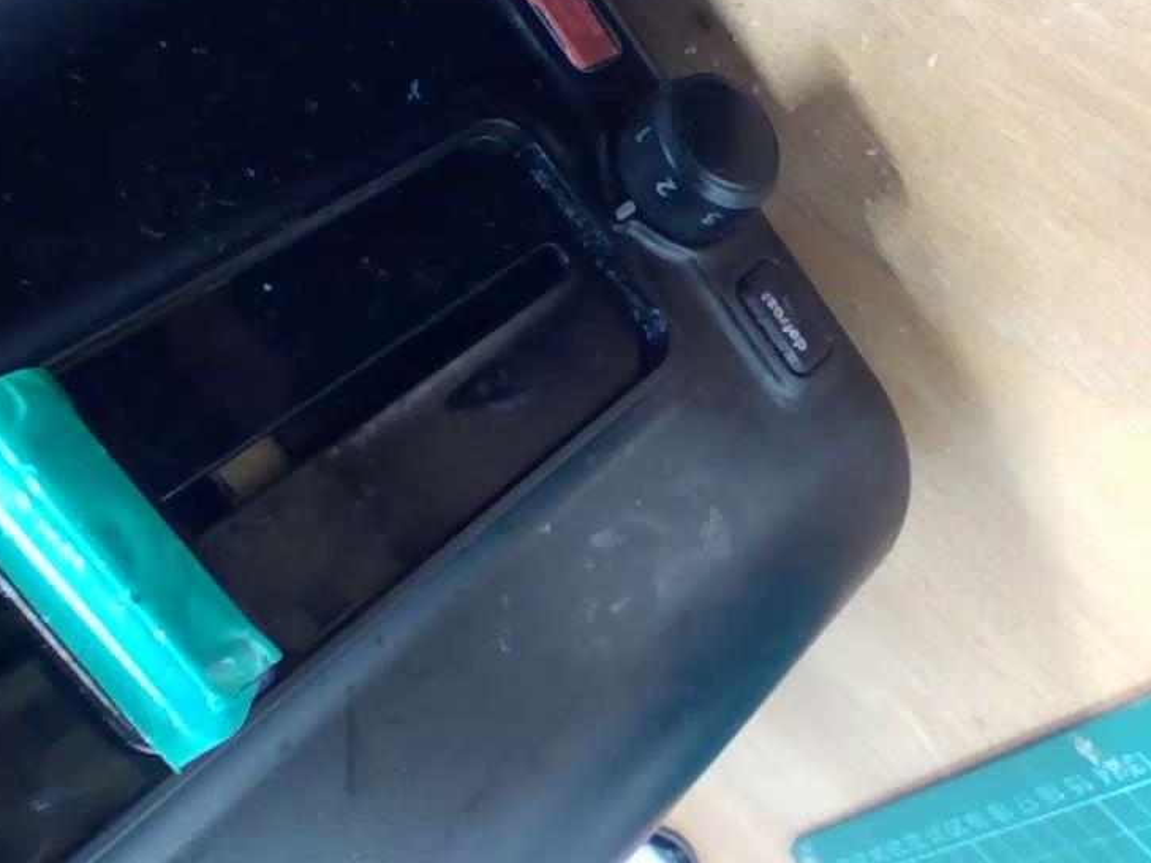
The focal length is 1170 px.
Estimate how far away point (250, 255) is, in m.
0.20
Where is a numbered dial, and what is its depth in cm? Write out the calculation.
Location: (701, 155)
Edge pixels: (638, 111), (758, 207)
Span in pixels = √((758 - 638)² + (207 - 111)²) = 154 px
Actual span ≈ 3.1 cm
Distance = focal length × actual span / span in pixels = 1170 × 3.1 / 154 = 23.6 cm
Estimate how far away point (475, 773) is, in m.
0.20
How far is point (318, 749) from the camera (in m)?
0.18
